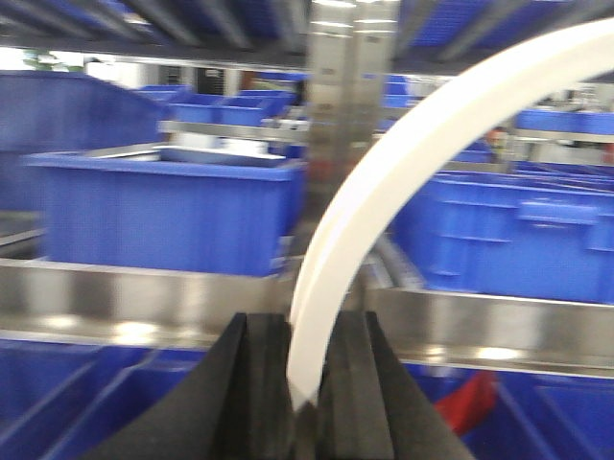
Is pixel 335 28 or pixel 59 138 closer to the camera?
pixel 335 28

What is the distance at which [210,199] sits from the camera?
25.03 inches

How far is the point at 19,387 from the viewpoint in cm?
99.9

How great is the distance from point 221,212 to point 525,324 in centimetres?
42.4

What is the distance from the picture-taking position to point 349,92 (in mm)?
718

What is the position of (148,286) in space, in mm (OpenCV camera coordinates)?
(-192, 101, 625)

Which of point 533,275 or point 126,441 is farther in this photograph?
point 533,275

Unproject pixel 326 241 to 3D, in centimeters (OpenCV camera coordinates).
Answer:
(0.6, 0.6, 9.4)

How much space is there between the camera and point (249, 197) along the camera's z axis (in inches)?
25.08

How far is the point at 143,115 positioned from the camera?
3.532 ft

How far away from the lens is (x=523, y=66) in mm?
88

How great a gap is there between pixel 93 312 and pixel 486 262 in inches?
20.83

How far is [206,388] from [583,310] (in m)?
0.669

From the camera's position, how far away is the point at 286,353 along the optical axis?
96mm

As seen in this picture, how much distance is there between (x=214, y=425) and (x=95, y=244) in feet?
2.109

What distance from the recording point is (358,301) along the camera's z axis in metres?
0.631

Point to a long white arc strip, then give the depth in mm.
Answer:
(384, 182), 87 mm
